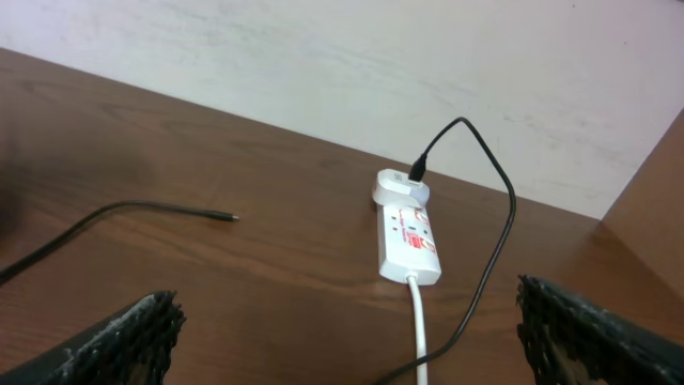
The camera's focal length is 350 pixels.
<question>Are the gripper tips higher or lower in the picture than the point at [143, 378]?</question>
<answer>Higher</answer>
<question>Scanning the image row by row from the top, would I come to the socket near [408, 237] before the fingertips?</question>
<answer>Yes</answer>
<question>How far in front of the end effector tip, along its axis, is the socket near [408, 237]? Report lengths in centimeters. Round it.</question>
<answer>25 cm</answer>
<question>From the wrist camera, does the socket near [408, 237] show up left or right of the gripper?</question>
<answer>Right</answer>
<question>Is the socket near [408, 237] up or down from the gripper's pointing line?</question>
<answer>Down</answer>
